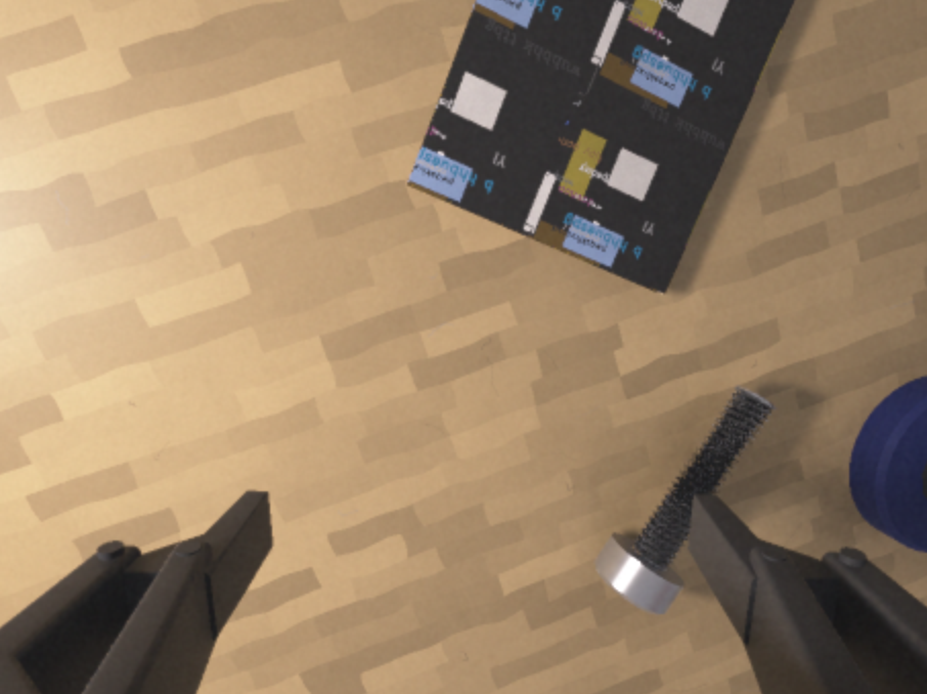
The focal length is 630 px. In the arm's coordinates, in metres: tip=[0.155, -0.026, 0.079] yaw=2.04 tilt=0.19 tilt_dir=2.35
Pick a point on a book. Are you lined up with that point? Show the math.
Book: at (602, 107)
Where the gripper would land: (428, 391)
Gap right in the picture ≈ 0.069 m
Gap up in the picture ≈ 0.116 m
Picture right, in the arm's axes = (cos(yaw), sin(yaw)) = (cos(2.04), sin(2.04)) = (-0.452, 0.892)
Picture up, in the arm's axes = (-sin(yaw), cos(yaw)) = (-0.892, -0.452)
Move = gap right × picture right + gap up × picture up = 0.069 × (-0.452, 0.892) + 0.116 × (-0.892, -0.452) = (-0.135, 0.009) m
Goal = tip + move = (0.155, -0.026) + (-0.135, 0.009) = (0.020, -0.017) m
Distance to move = √((-0.135)² + 0.009²) = 0.135 m
Lined up (within 0.02 m)? 0.135 ≥ 0.02, so no
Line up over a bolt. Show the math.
Bolt: at (672, 521)
Where the gripper would land: (428, 391)
Gap right in the picture ≈ 0.105 m
Gap up in the picture ≈ -0.058 m
Picture right, in the arm's axes = (cos(yaw), sin(yaw)) = (cos(2.04), sin(2.04)) = (-0.452, 0.892)
Picture up, in the arm's axes = (-sin(yaw), cos(yaw)) = (-0.892, -0.452)
Move = gap right × picture right + gap up × picture up = 0.105 × (-0.452, 0.892) + (-0.058) × (-0.892, -0.452) = (0.004, 0.120) m
Goal = tip + move = (0.155, -0.026) + (0.004, 0.120) = (0.159, 0.094) m
Distance to move = √(0.004² + 0.120²) = 0.120 m
Lined up before moving (within 0.02 m)? 0.120 ≥ 0.02, so no
